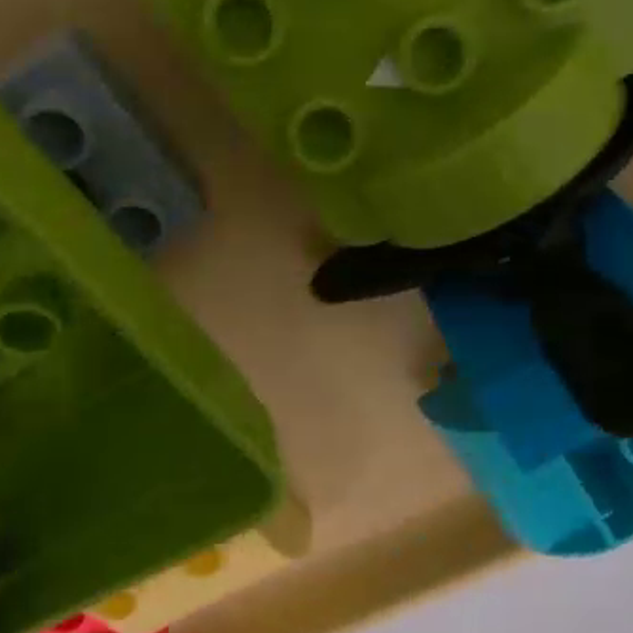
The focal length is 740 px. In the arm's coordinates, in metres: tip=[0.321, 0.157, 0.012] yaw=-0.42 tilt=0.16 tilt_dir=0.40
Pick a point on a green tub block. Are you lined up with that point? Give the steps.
Green tub block: pixel (114, 414)
Going straight down, the gripper lands at: (317, 378)
Offset right in the picture ~ -0.031 m
Offset up in the picture ~ 0.007 m (measured in the arm's xy plane; from this camera angle, the point appears below the landing spot)
Picture right, in the arm's axes = (cos(yaw), sin(yaw)) = (cos(-0.42), sin(-0.42)) = (0.913, -0.408)
Picture up, in the arm's axes = (-sin(yaw), cos(yaw)) = (0.408, 0.913)
Move = offset right * picture right + offset up * picture up = -0.031 * (0.913, -0.408) + 0.007 * (0.408, 0.913) = (-0.025, 0.019) m
Goal = tip + move = (0.321, 0.157) + (-0.025, 0.019) = (0.296, 0.176) m
Length of the move = sqrt((-0.025)**2 + 0.019**2) = 0.031 m
Lined up (within 0.02 m)? 0.031 >= 0.02, so no
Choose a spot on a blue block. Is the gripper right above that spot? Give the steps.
Blue block: pixel (503, 378)
Going straight down, the gripper lands at: (317, 378)
Offset right in the picture ~ 0.022 m
Offset up in the picture ~ 0.017 m
Picture right, in the arm's axes = (cos(yaw), sin(yaw)) = (cos(-0.42), sin(-0.42)) = (0.913, -0.408)
Picture up, in the arm's axes = (-sin(yaw), cos(yaw)) = (0.408, 0.913)
Move = offset right * picture right + offset up * picture up = 0.022 * (0.913, -0.408) + 0.017 * (0.408, 0.913) = (0.027, 0.007) m
Goal = tip + move = (0.321, 0.157) + (0.027, 0.007) = (0.348, 0.164) m
Length of the move = sqrt(0.027**2 + 0.007**2) = 0.028 m
Lined up (within 0.02 m)? 0.028 >= 0.02, so no
